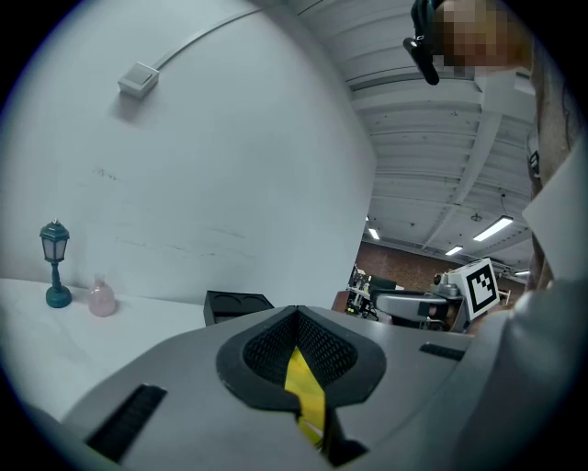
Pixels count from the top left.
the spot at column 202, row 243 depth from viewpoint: 0.400 m
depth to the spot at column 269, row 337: 0.071 m
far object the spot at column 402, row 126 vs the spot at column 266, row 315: The spot at column 402, row 126
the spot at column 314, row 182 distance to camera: 0.747 m
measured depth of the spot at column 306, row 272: 0.853 m
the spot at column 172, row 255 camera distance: 0.335 m
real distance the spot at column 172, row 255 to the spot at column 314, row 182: 0.732 m
